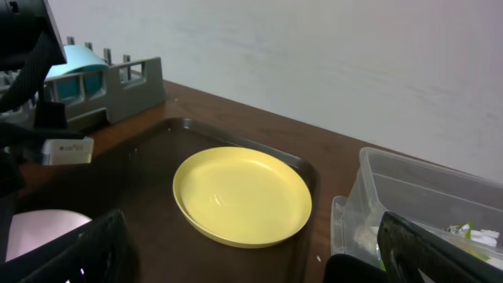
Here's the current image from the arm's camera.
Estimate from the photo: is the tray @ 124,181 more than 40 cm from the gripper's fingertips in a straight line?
No.
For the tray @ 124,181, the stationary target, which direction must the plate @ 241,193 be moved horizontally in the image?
Left.
